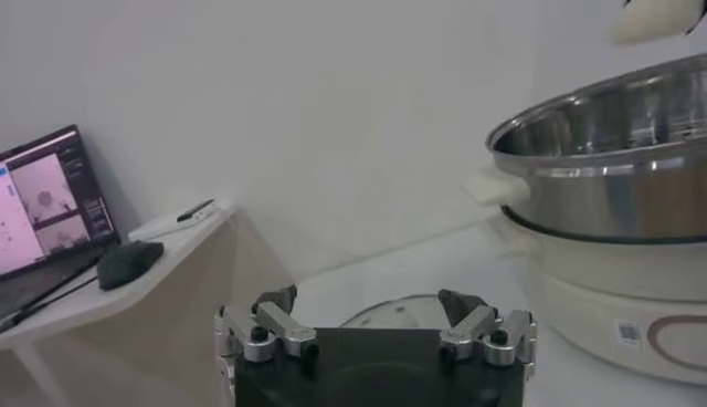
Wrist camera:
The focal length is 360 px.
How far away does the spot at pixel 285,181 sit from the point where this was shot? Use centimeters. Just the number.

71.8

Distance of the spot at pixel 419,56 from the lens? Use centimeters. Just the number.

63.0

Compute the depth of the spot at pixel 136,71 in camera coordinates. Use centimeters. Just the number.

67.3

